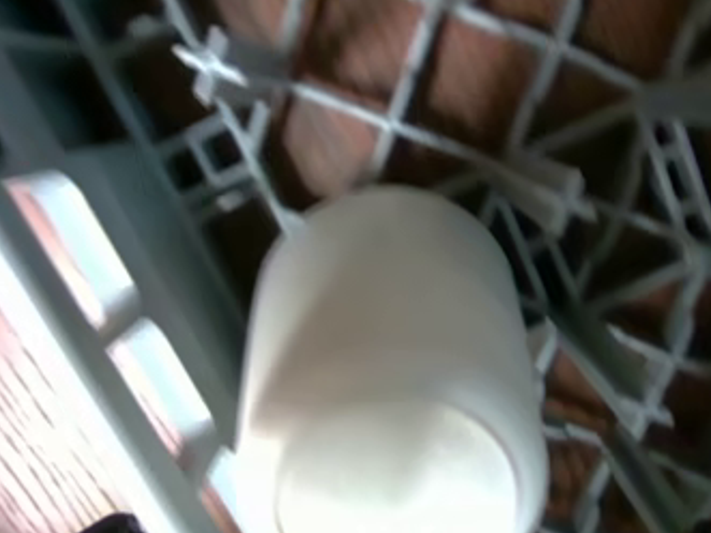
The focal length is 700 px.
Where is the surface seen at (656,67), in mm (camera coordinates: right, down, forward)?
(93, -61, 212)

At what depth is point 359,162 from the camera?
221 millimetres

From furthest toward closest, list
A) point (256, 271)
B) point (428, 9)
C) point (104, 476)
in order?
1. point (104, 476)
2. point (256, 271)
3. point (428, 9)

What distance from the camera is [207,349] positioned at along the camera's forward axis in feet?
0.636

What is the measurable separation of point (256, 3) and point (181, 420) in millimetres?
123

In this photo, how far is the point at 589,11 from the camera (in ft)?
0.688

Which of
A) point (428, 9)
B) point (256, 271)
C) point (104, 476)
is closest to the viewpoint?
point (428, 9)

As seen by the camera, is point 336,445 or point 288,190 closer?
point 336,445

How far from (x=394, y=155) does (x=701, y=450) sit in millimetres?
150

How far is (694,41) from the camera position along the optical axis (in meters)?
0.206

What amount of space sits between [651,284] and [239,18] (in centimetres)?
15.4

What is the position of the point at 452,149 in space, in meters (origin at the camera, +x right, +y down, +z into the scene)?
(0.030, -0.036, 0.217)

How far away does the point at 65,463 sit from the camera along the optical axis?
0.852 ft

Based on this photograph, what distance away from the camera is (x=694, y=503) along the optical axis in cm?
23.3

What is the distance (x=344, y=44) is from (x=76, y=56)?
0.077 m

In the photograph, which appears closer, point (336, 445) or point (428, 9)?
point (336, 445)

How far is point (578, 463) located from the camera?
0.799ft

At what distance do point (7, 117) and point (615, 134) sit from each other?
16.7 cm

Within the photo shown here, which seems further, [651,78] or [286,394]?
[651,78]

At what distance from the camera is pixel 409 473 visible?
0.121 meters

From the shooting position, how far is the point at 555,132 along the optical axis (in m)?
0.217

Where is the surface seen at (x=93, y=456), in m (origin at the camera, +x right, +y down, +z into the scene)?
(-0.095, 0.070, 0.259)
